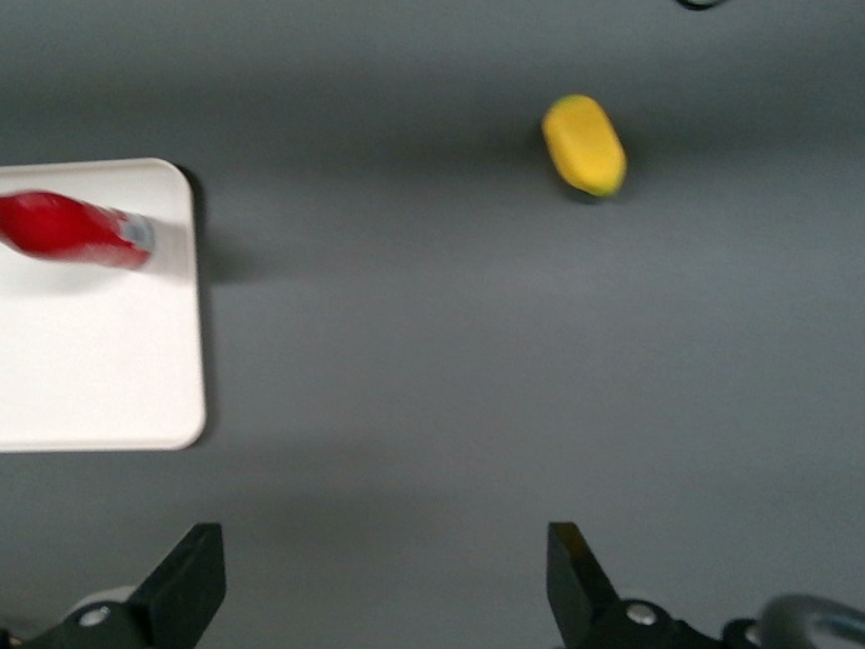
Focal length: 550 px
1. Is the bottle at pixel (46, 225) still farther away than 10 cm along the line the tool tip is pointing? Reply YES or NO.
YES
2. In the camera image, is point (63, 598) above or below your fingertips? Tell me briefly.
Point (63, 598) appears below the fingertips in the camera image.
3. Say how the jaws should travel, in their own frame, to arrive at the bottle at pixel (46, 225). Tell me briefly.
You'd move 25.3 cm left, 10.7 cm up and 24.8 cm forward.
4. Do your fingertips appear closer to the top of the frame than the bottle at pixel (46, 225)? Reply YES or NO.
NO.
